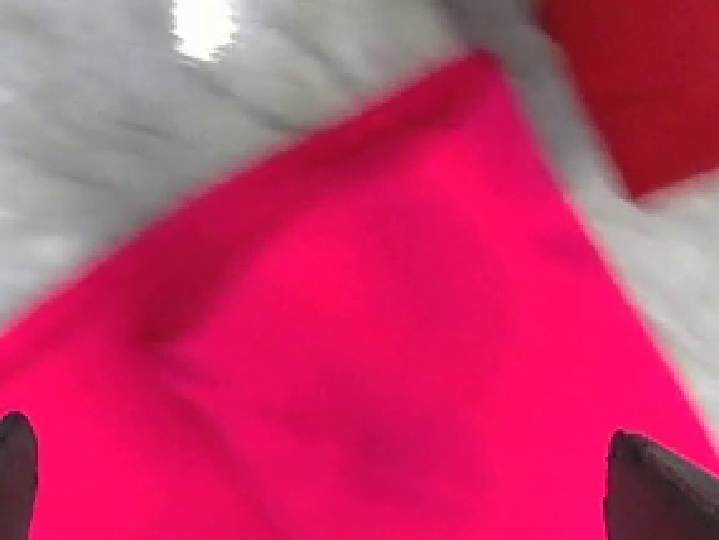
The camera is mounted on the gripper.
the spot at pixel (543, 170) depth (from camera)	232mm
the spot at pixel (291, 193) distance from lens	221mm
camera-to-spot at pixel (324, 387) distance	233mm
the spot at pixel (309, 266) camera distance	224mm
